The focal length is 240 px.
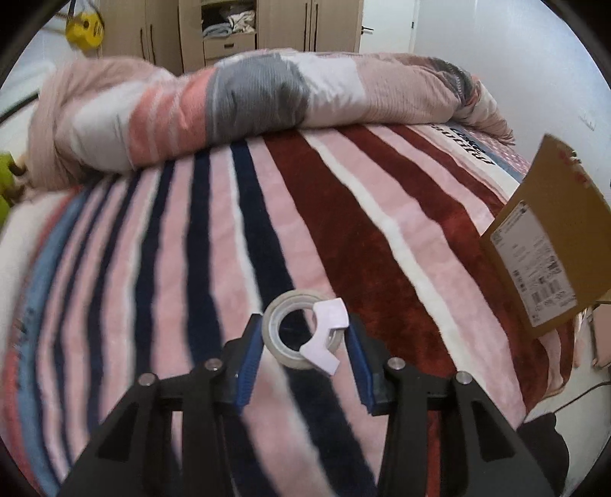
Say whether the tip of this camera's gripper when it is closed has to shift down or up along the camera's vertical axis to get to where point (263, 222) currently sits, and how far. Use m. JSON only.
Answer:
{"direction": "up", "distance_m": 0.076}

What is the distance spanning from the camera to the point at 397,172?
0.33m

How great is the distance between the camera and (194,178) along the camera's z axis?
0.33m

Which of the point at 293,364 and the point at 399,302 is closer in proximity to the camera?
the point at 293,364

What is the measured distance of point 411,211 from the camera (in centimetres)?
26.9

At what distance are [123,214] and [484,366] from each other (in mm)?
501

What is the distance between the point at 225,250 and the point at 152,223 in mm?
132

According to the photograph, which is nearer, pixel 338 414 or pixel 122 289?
pixel 338 414

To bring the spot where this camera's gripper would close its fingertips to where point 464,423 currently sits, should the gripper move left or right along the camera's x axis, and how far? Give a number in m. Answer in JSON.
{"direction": "right", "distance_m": 0.047}

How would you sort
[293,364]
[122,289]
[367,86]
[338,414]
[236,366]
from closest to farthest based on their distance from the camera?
[236,366]
[293,364]
[338,414]
[122,289]
[367,86]

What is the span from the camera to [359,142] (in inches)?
15.75

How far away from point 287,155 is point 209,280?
0.26 m

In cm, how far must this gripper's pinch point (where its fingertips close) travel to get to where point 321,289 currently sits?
7.9

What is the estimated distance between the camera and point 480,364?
0.525 feet

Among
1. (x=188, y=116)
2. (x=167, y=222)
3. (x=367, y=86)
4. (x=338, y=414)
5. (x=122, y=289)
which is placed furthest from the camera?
(x=367, y=86)

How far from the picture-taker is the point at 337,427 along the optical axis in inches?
5.56

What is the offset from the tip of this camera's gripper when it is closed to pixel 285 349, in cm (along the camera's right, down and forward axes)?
(-0.9, 1.1, -1.7)

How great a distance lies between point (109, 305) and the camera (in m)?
0.19

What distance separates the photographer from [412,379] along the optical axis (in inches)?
2.81

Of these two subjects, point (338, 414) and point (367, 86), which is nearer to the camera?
point (338, 414)

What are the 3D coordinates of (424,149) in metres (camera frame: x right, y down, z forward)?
(0.248, -0.228, 0.402)

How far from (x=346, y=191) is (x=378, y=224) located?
68 mm

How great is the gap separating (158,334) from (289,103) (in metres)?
0.41

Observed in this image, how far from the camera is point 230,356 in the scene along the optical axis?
0.08 meters

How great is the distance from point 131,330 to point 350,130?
508 millimetres

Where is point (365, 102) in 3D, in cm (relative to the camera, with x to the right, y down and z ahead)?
(13.0, -33.6, 40.8)

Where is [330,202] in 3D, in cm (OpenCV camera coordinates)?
(3.2, -7.0, 27.9)
